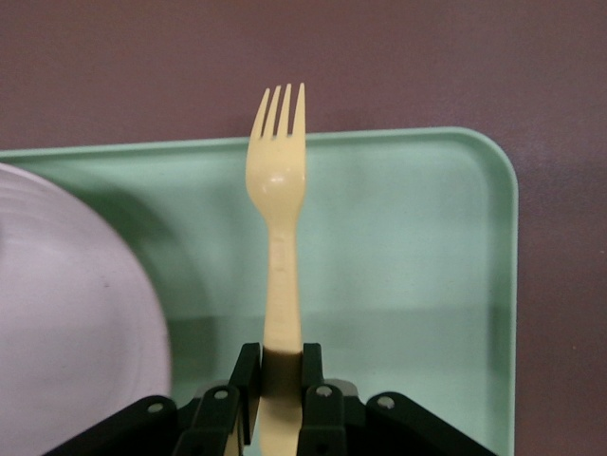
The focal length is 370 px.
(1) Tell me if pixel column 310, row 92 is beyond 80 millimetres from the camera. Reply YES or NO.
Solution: YES
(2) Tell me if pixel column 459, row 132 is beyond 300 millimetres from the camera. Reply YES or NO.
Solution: NO
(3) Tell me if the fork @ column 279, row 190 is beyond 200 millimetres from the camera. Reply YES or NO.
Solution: NO
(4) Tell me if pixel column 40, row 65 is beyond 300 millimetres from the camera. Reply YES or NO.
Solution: NO
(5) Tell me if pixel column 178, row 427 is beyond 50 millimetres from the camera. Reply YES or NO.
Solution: YES
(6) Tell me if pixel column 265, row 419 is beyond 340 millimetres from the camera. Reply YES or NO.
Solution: NO
